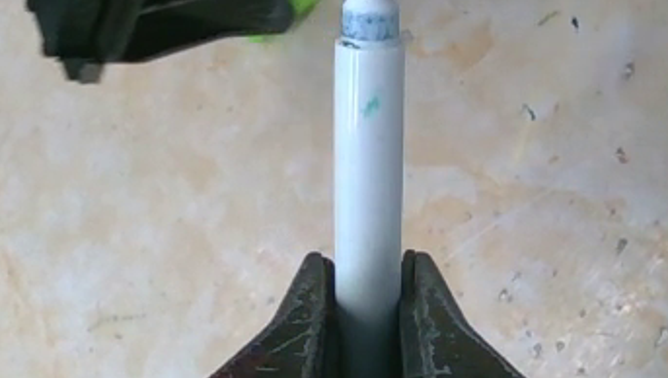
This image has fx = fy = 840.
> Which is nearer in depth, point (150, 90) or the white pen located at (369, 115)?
The white pen located at (369, 115).
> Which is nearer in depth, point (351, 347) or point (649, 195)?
Point (351, 347).
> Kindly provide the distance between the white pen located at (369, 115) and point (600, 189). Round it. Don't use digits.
Eighteen centimetres.
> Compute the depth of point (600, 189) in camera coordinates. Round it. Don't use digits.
Twenty-seven centimetres.
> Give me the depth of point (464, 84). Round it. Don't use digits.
Thirty centimetres.
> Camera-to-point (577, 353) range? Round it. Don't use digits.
Twenty-six centimetres.
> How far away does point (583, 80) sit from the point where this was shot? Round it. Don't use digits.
Twenty-seven centimetres.
